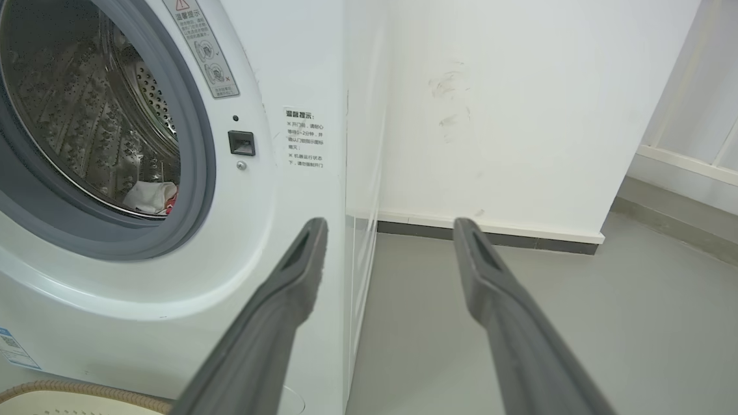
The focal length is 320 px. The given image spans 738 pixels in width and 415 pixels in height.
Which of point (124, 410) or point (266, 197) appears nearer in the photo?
point (266, 197)

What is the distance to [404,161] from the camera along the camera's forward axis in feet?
3.026

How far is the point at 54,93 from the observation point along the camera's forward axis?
56.3 centimetres

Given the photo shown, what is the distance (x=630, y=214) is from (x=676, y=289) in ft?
1.373

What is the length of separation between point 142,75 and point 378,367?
798 mm

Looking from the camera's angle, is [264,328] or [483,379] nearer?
[264,328]

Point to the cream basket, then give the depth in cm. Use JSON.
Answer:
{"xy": [49, 414], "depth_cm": 43.3}

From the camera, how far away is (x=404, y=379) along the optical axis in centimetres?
61.3

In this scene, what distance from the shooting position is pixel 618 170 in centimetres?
83.0

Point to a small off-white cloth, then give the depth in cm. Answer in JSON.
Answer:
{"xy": [149, 196], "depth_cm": 54.4}

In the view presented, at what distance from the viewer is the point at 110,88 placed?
67.5 cm

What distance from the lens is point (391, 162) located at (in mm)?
923

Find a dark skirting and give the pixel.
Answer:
(492, 237)

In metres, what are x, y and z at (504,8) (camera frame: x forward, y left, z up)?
(0.705, -0.308, 0.454)

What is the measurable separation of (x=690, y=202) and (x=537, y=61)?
1.027 metres

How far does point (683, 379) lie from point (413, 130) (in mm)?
837

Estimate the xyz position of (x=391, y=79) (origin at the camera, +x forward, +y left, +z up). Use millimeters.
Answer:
(820, -56, 329)

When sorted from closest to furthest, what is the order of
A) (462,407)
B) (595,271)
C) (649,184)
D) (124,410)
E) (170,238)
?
(170,238)
(124,410)
(462,407)
(595,271)
(649,184)

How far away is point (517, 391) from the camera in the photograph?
0.206ft

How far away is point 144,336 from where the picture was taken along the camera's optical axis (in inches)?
17.47
